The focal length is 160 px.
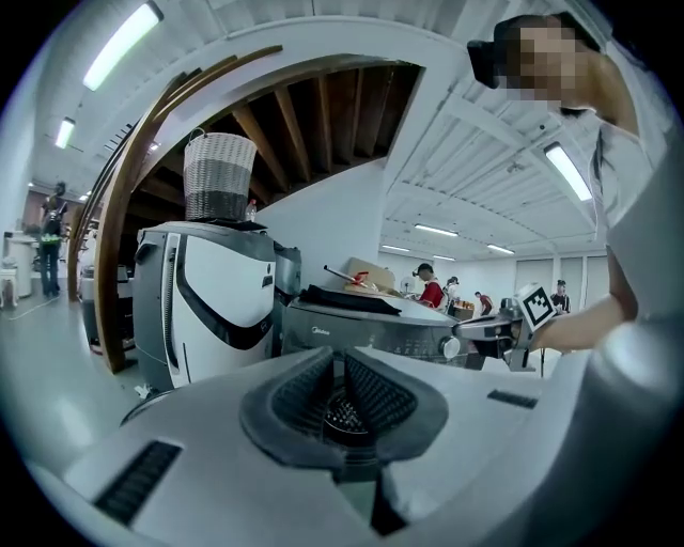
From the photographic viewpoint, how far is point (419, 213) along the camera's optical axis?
11.881 feet

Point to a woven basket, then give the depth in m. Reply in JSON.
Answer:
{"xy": [219, 176], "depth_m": 0.584}

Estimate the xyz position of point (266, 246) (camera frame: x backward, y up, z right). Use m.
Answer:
(-0.763, 0.127, -0.371)

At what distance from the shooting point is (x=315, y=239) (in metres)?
1.906

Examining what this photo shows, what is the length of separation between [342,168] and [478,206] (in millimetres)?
2984

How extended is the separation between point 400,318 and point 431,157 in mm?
2433

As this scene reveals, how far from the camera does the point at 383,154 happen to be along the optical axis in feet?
5.950

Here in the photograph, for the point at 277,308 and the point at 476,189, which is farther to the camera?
the point at 476,189

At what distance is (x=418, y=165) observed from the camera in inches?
79.77

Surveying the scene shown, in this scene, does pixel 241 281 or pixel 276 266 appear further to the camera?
pixel 276 266

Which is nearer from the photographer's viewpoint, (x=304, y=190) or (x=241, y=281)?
(x=241, y=281)

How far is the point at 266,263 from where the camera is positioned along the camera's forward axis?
0.752 meters

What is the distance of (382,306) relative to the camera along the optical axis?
1.886ft

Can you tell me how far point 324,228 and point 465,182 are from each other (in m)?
2.478

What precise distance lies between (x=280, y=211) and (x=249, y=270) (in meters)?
1.459

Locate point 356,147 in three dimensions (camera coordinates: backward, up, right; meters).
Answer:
(-1.655, 1.484, 0.186)

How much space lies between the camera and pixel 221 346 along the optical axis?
1.691ft

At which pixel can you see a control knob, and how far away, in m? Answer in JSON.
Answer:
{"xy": [452, 347], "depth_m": 0.403}

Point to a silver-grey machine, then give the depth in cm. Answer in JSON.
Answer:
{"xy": [363, 327], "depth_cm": 41.8}

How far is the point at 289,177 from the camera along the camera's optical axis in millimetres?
1680
